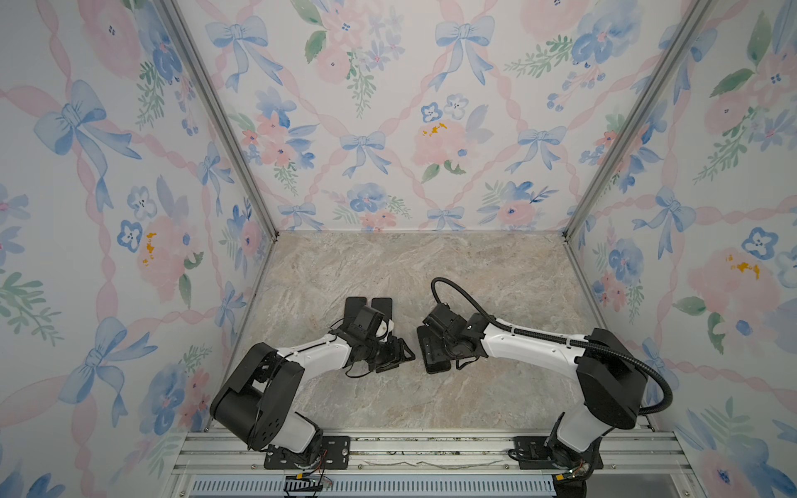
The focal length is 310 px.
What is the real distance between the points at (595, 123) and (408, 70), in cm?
58.0
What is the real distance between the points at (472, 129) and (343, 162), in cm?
42.6
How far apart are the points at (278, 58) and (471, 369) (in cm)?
99.0
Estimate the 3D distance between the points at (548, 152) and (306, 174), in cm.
81.2
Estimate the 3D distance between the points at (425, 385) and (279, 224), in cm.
83.7
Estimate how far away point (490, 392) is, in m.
0.853
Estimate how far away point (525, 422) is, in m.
0.807
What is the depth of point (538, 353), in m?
0.521
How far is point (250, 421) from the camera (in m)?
0.440
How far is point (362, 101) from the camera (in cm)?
88.9
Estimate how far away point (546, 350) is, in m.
0.514
